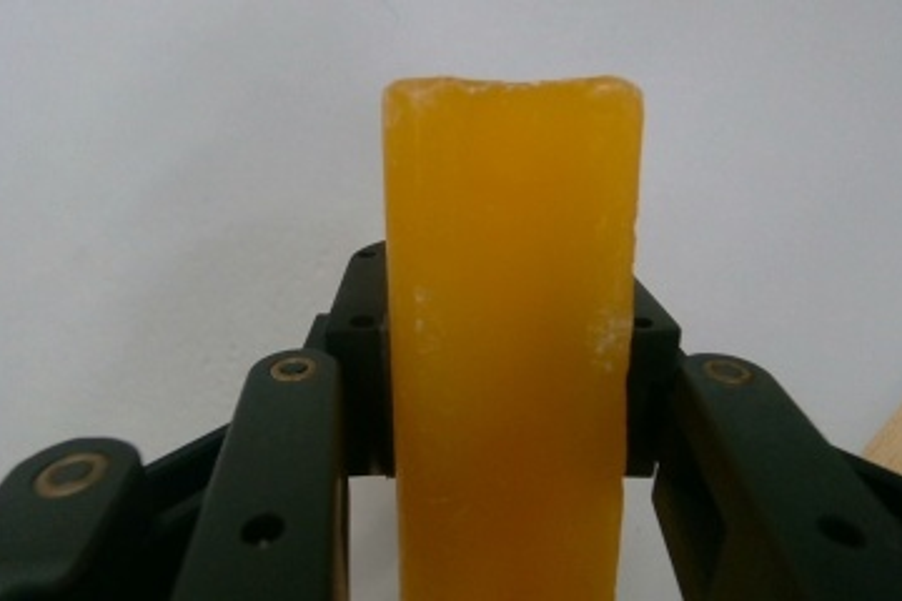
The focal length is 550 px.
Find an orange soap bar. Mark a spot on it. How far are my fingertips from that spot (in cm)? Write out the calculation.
Where the fingertips would meet: pixel (467, 277), depth ≈ 10.8 cm
Orange soap bar: pixel (512, 156), depth ≈ 6.8 cm
Ahead = object depth - fingertip depth = 6.8 - 10.8 = -4.0 cm
Right of the fingertips ≈ 0.4 cm
Down from the fingertips ≈ -1.3 cm
Distance = √(ahead² + right² + down²) = √((-4.0)² + 0.4² + (-1.3)²) = 4.2 cm
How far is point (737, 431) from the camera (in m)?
0.063
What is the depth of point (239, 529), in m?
0.051
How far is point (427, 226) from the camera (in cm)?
7.0
